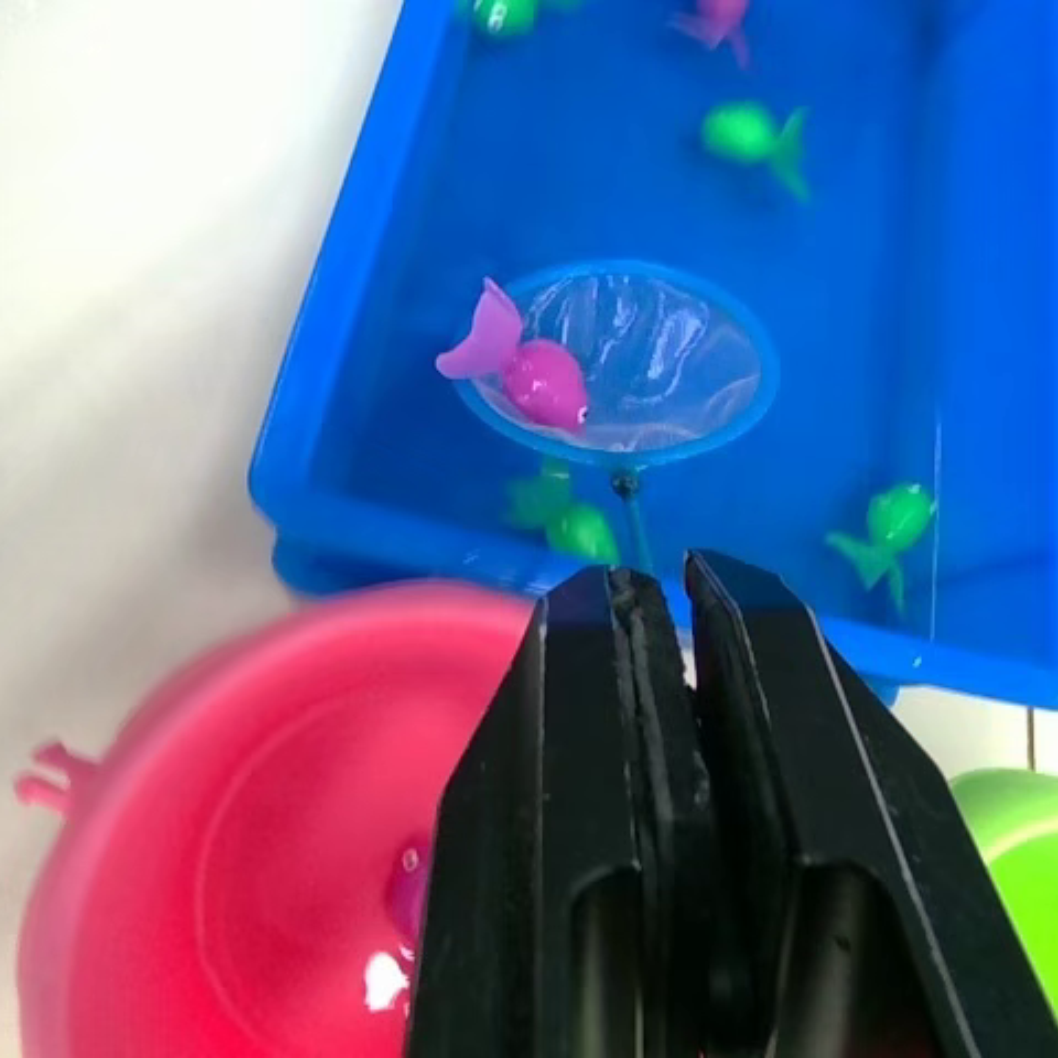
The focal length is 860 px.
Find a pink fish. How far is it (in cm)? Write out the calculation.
Location: (541, 382)
Opposite edges: (471, 330), (588, 404)
Apparent span = √((588 - 471)² + (404 - 330)²) = 138 px
Actual span ≈ 3.6 cm
Distance = focal length × actual span / apparent span = 860 × 3.6 / 138 = 22.4 cm
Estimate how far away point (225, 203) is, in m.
0.248
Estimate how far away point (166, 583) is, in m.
0.217
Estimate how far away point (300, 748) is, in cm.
18.6
